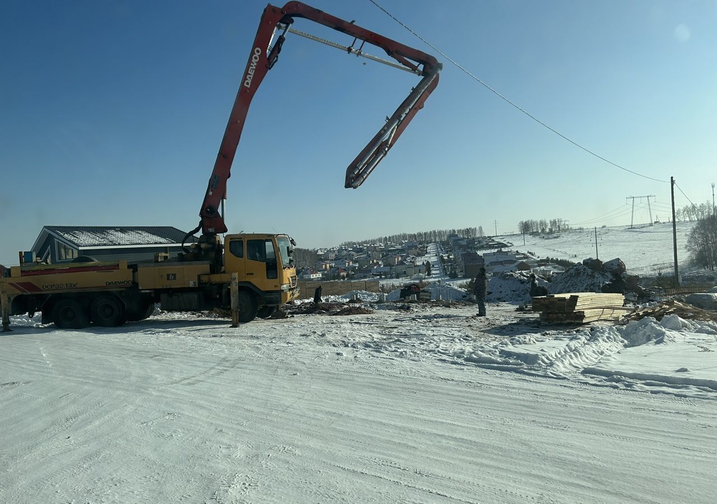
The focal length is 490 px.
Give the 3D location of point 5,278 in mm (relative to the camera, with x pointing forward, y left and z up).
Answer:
(15445, 11157, -841)

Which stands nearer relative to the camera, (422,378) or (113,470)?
(113,470)

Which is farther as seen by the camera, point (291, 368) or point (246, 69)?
point (246, 69)

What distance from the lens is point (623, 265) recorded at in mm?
22328

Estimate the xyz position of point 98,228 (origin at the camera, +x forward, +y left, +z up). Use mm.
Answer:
(33688, 17890, 1640)

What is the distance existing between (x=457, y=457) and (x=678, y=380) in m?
4.13

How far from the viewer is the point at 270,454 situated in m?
4.69

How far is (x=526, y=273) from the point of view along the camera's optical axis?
26906 mm

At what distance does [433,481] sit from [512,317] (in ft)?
39.8

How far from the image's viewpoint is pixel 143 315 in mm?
16672

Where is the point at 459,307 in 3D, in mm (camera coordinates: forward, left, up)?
(20125, -4139, -2294)

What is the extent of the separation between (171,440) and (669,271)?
53022 millimetres

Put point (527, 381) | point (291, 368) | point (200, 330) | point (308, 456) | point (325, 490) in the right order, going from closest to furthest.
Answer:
point (325, 490)
point (308, 456)
point (527, 381)
point (291, 368)
point (200, 330)

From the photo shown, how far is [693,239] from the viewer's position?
2367 inches

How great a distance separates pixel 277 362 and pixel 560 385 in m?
4.98

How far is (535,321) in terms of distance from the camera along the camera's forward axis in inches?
530

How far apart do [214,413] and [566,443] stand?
4.06 meters

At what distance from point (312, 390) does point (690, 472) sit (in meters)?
4.59

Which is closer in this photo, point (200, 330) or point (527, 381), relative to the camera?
point (527, 381)

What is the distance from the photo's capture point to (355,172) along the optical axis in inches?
602

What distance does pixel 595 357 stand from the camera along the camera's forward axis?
8.59m

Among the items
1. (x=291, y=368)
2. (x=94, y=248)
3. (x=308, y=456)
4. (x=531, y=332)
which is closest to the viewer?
(x=308, y=456)

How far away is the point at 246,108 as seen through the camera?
51.5ft
